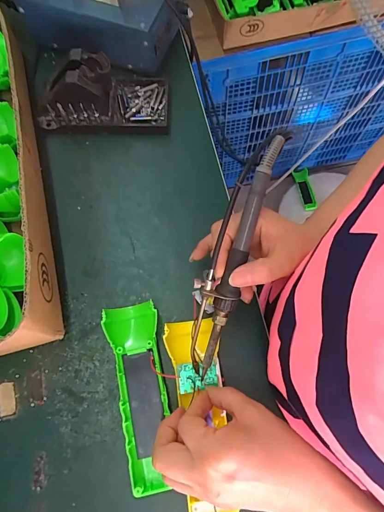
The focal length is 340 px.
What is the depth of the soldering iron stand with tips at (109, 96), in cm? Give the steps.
Endpoints: (45, 91), (168, 90)
Actual span: about 14.6 cm
Apparent span = sqrt((168 - 45)^2 + (91 - 90)^2) = 123 px
Distance from the camera = focal length * actual span / apparent span = 340 * 14.6 / 123 = 40.4 cm
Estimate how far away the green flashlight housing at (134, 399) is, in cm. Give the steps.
Endpoints: (127, 307), (161, 492)
Actual span: about 17.6 cm
Apparent span = sqrt((161 - 127)^2 + (492 - 307)^2) = 188 px
Distance from the camera = focal length * actual span / apparent span = 340 * 17.6 / 188 = 31.8 cm
